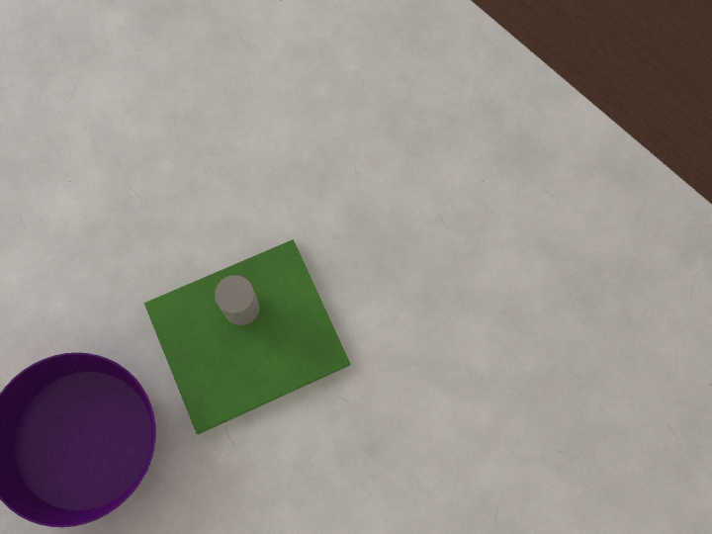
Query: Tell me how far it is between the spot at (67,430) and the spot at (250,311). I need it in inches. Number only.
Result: 6
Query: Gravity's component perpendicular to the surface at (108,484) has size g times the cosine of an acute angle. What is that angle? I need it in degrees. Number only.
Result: 0
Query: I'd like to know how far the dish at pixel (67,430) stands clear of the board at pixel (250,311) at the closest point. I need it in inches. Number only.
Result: 1
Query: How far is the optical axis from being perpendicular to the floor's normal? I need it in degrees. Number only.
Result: 75
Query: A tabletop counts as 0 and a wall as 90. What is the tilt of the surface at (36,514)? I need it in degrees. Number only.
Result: 77
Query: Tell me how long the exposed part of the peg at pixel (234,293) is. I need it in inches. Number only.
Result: 2
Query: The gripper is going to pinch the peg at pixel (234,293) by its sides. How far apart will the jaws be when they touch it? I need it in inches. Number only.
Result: 1
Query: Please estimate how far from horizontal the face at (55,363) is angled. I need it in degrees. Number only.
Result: 77
